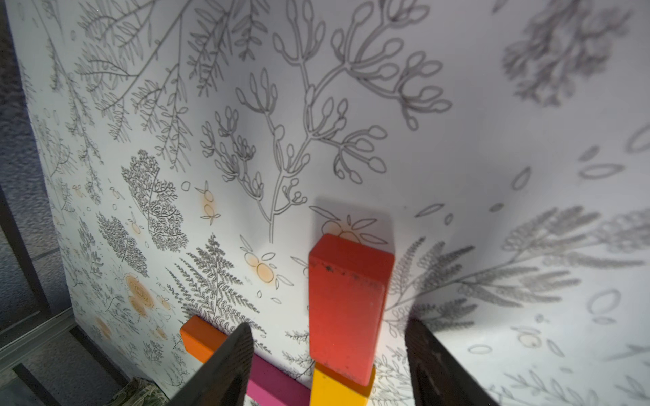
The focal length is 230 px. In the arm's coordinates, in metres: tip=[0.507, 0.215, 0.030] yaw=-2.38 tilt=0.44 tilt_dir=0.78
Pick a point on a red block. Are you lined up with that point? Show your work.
Red block: pixel (348, 305)
Spot straight below the gripper: (329, 334)
Offset right in the image ≈ 0.007 m
Offset up in the image ≈ 0.019 m
Image right, in the arm's axes = (cos(yaw), sin(yaw)) = (cos(-2.38), sin(-2.38)) = (-0.724, -0.690)
Image up, in the arm's axes = (-sin(yaw), cos(yaw)) = (0.690, -0.724)
Move = offset right × image right + offset up × image up = 0.007 × (-0.724, -0.690) + 0.019 × (0.690, -0.724) = (0.008, -0.019) m
Target = tip + move = (0.507, 0.215) + (0.008, -0.019) = (0.515, 0.196) m
Length of the move = √(0.008² + (-0.019)²) = 0.021 m
Lined up (within 0.02 m)? 0.021 ≥ 0.02, so no
